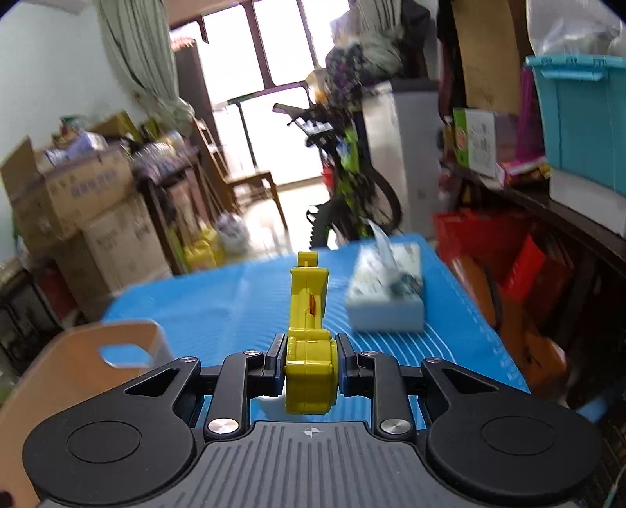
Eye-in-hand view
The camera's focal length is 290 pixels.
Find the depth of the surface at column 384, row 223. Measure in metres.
1.440 metres.
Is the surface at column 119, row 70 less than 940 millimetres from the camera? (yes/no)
No.
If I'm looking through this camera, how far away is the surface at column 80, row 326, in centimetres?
87.3 centimetres.
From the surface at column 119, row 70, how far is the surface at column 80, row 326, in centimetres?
165.1 centimetres.
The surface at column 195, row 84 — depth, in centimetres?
173.9 centimetres.
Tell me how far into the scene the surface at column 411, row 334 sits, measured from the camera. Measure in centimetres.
32.2 centimetres.
